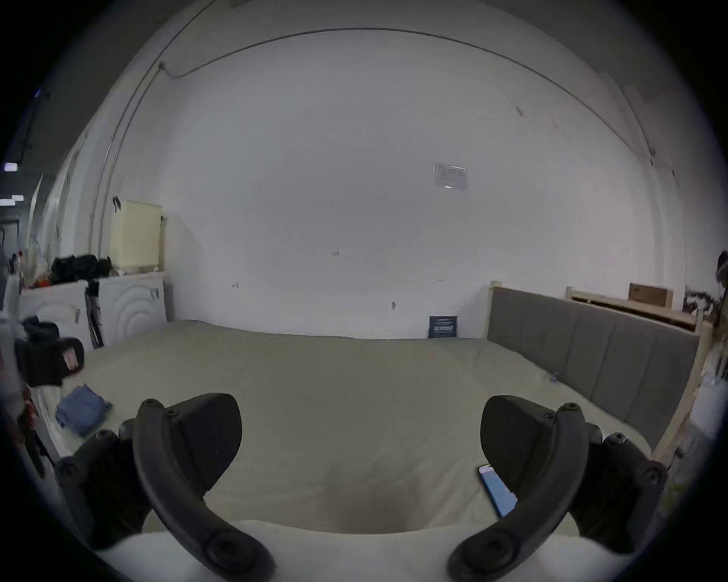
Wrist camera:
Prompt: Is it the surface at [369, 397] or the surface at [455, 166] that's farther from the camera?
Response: surface at [455, 166]

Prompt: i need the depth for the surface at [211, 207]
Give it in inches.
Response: 44.3

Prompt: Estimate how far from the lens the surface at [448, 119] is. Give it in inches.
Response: 42.3

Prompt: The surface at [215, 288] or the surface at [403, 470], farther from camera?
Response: surface at [215, 288]

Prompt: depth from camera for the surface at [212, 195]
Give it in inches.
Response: 43.8

